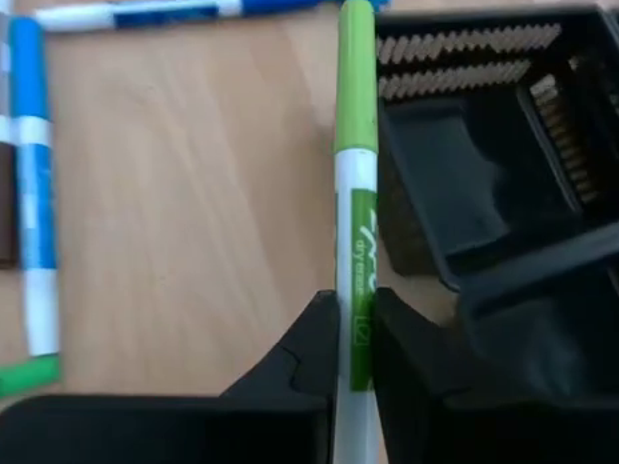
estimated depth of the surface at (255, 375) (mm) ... 64
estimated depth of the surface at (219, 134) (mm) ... 196
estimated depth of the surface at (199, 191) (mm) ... 185
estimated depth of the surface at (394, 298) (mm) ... 100
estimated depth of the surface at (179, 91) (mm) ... 197
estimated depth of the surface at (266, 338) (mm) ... 174
